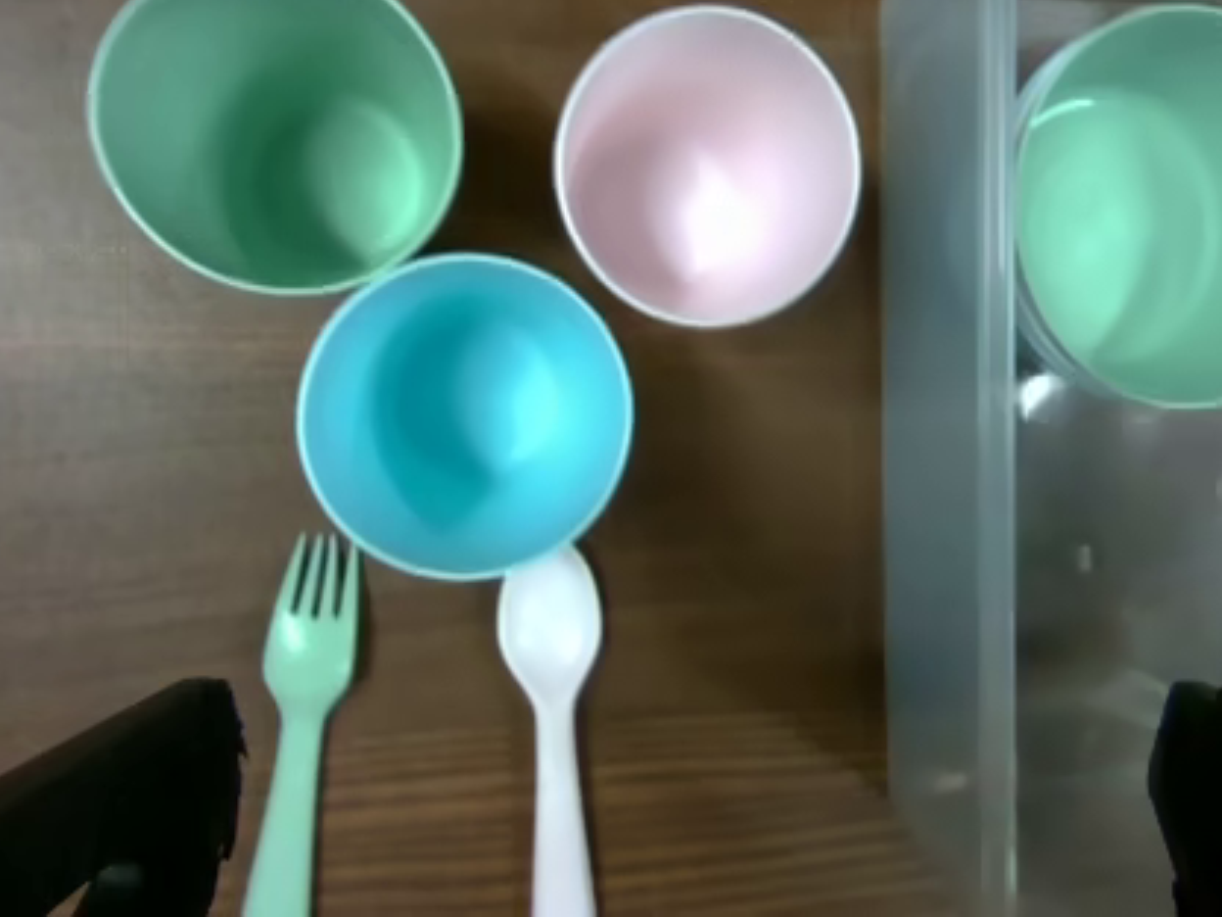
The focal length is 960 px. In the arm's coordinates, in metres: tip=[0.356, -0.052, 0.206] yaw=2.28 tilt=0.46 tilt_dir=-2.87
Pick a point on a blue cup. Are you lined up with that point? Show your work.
Blue cup: at (468, 392)
Where the gripper would land: (580, 507)
Offset right in the image ~ -0.029 m
Offset up in the image ~ 0.024 m
Image right, in the arm's axes = (cos(yaw), sin(yaw)) = (cos(2.28), sin(2.28)) = (-0.651, 0.759)
Image up, in the arm's axes = (-sin(yaw), cos(yaw)) = (-0.759, -0.651)
Move = offset right * image right + offset up * image up = -0.029 * (-0.651, 0.759) + 0.024 * (-0.759, -0.651) = (0.001, -0.038) m
Target = tip + move = (0.356, -0.052) + (0.001, -0.038) = (0.357, -0.090) m
Distance to move = sqrt(0.001**2 + (-0.038)**2) = 0.038 m
Lined up (within 0.02 m)? 0.038 >= 0.02, so no
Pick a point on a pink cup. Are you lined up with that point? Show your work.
Pink cup: at (709, 154)
Where the gripper would land: (580, 507)
Offset right in the image ~ 0.047 m
Offset up in the image ~ 0.101 m
Image right, in the arm's axes = (cos(yaw), sin(yaw)) = (cos(2.28), sin(2.28)) = (-0.651, 0.759)
Image up, in the arm's axes = (-sin(yaw), cos(yaw)) = (-0.759, -0.651)
Move = offset right * image right + offset up * image up = 0.047 * (-0.651, 0.759) + 0.101 * (-0.759, -0.651) = (-0.107, -0.030) m
Target = tip + move = (0.356, -0.052) + (-0.107, -0.030) = (0.249, -0.082) m
Distance to move = sqrt((-0.107)**2 + (-0.030)**2) = 0.111 m
Lined up (within 0.02 m)? 0.111 >= 0.02, so no
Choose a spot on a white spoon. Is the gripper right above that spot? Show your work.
White spoon: at (553, 603)
Where the gripper would land: (580, 507)
Offset right in the image ~ -0.002 m
Offset up in the image ~ -0.044 m
Image right, in the arm's axes = (cos(yaw), sin(yaw)) = (cos(2.28), sin(2.28)) = (-0.651, 0.759)
Image up, in the arm's axes = (-sin(yaw), cos(yaw)) = (-0.759, -0.651)
Move = offset right * image right + offset up * image up = -0.002 * (-0.651, 0.759) + (-0.044) * (-0.759, -0.651) = (0.035, 0.027) m
Target = tip + move = (0.356, -0.052) + (0.035, 0.027) = (0.391, -0.025) m
Distance to move = sqrt(0.035**2 + 0.027**2) = 0.044 m
Lined up (within 0.02 m)? 0.044 >= 0.02, so no
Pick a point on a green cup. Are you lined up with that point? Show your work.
Green cup: at (1185, 227)
Where the gripper would land: (580, 507)
Offset right in the image ~ 0.215 m
Offset up in the image ~ 0.082 m
Image right, in the arm's axes = (cos(yaw), sin(yaw)) = (cos(2.28), sin(2.28)) = (-0.651, 0.759)
Image up, in the arm's axes = (-sin(yaw), cos(yaw)) = (-0.759, -0.651)
Move = offset right * image right + offset up * image up = 0.215 * (-0.651, 0.759) + 0.082 * (-0.759, -0.651) = (-0.202, 0.110) m
Target = tip + move = (0.356, -0.052) + (-0.202, 0.110) = (0.154, 0.058) m
Distance to move = sqrt((-0.202)**2 + 0.110**2) = 0.230 m
Lined up (within 0.02 m)? 0.230 >= 0.02, so no
